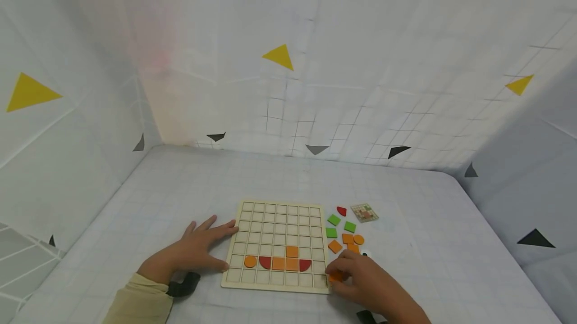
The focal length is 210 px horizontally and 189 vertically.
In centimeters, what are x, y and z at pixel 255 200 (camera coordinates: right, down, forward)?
(-7.2, 10.9, 56.7)

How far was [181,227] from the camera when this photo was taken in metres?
0.493

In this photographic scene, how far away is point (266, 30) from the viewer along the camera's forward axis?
42.5 cm

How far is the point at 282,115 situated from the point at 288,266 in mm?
415

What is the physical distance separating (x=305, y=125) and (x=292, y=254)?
375 millimetres

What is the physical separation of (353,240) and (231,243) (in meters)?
0.287

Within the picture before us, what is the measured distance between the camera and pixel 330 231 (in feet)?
1.722

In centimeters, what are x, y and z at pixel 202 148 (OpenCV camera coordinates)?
(-26.7, -5.5, 71.1)

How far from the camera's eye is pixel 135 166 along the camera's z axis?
60.4 centimetres

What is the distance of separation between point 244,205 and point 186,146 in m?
0.331

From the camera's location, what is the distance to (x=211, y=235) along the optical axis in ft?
1.469

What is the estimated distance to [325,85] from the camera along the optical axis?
0.516m

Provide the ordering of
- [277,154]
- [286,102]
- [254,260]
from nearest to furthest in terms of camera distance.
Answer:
[254,260] → [286,102] → [277,154]

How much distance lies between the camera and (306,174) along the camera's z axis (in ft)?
2.190

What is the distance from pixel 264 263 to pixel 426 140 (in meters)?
0.604

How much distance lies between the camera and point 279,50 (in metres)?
0.458

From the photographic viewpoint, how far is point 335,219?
1.811ft

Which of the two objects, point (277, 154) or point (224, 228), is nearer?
point (224, 228)

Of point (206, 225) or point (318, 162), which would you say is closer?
point (206, 225)

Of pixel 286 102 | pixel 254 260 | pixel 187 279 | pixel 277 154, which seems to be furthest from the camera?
pixel 277 154

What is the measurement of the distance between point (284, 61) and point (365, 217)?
0.471 meters

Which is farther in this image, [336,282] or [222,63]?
[222,63]

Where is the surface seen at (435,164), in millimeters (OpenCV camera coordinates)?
(536, 5, 750)
